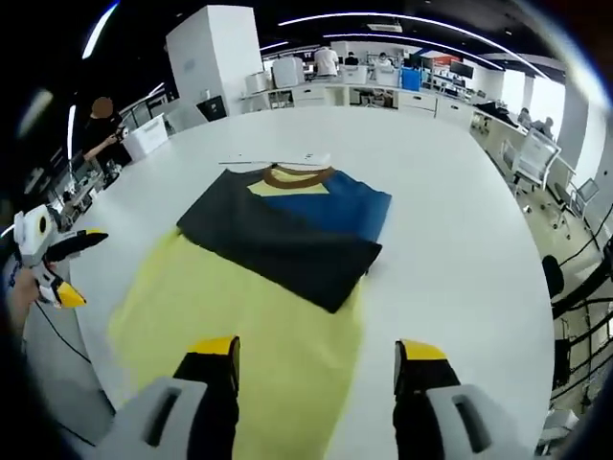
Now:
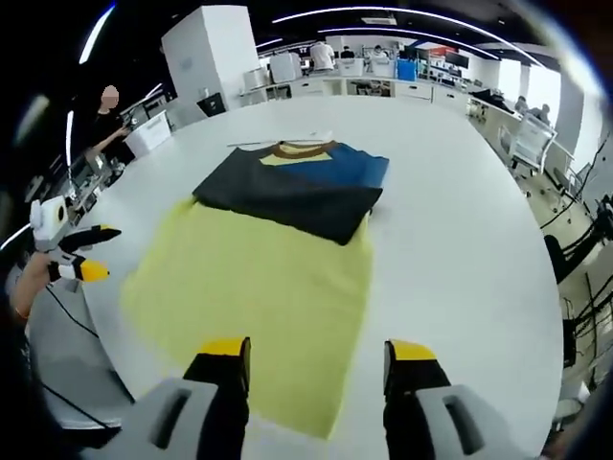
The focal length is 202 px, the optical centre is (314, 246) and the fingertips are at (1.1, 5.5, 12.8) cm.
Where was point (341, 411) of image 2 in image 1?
out of view
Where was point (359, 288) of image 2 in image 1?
[348, 365]
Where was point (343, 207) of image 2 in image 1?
[335, 266]
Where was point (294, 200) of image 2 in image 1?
[282, 248]
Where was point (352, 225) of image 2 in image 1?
[344, 292]
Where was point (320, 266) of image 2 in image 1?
[308, 336]
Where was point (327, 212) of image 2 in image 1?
[317, 270]
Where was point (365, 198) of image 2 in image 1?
[361, 259]
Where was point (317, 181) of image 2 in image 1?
[309, 224]
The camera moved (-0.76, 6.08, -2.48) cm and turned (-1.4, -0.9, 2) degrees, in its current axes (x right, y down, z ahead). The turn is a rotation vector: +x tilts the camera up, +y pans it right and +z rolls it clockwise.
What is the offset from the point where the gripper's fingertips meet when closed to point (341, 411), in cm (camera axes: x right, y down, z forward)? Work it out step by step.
In image 1: out of view, so can't triangulate
Depth by eye ≈ 11.6 cm
Right of the camera ≈ 2.0 cm
Down from the camera ≈ 12.7 cm
Offset = (right, down, depth) - fingertips = (2.0, 12.7, 11.6) - (1.1, 5.5, 12.8) = (0.9, 7.2, -1.2) cm
Between the fingers? no
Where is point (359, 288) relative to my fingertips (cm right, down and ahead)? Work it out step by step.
In image 1: (348, 365)
Lens distortion: too large to triangulate
Depth by eye ≈ 18.1 cm
Right of the camera ≈ 4.2 cm
Down from the camera ≈ 3.9 cm
Offset = (right, down, depth) - fingertips = (4.2, 3.9, 18.1) - (1.1, 5.5, 12.8) = (3.1, -1.6, 5.3) cm
Between the fingers? no
